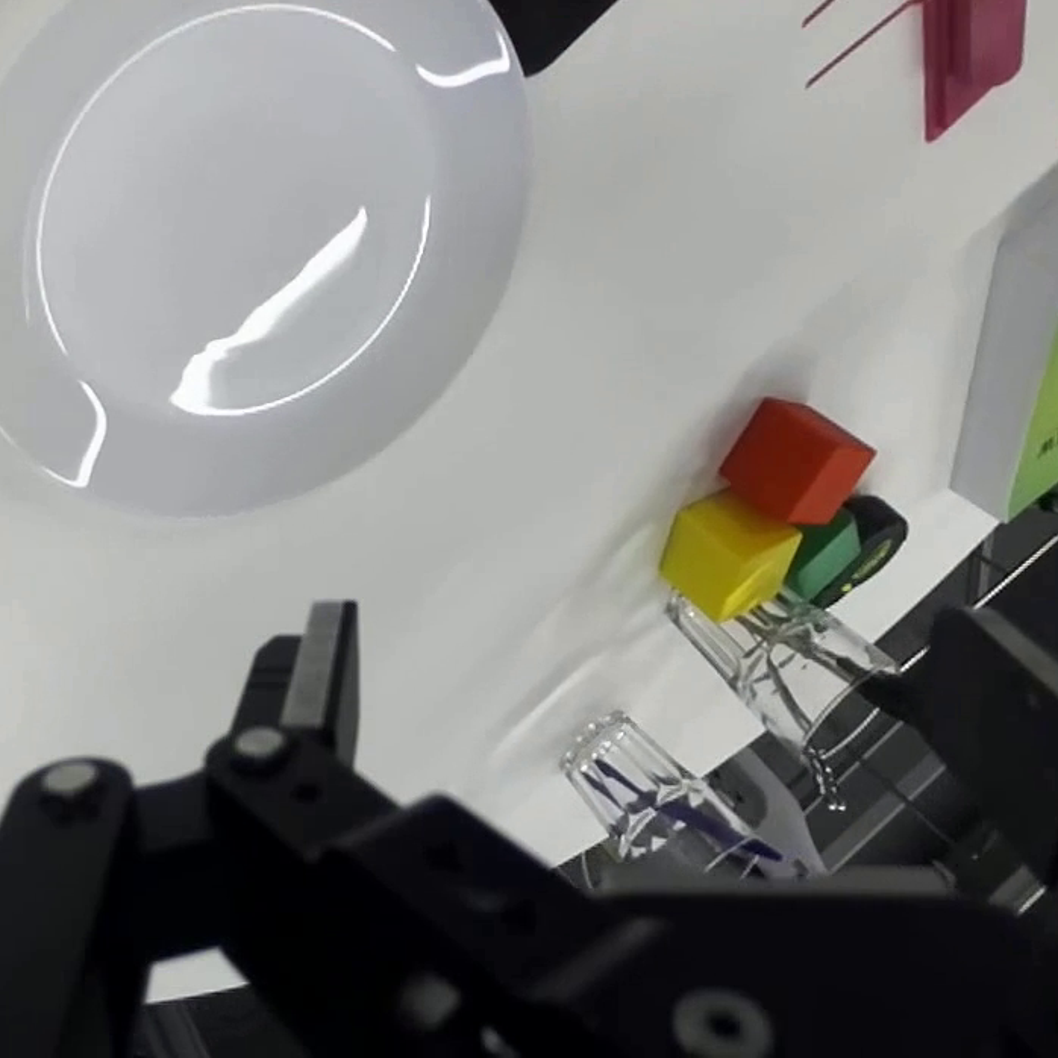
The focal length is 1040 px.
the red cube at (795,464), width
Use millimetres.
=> 66 mm
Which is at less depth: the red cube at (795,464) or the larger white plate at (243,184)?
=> The larger white plate
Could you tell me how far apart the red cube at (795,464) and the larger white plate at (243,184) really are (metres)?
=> 0.349 m
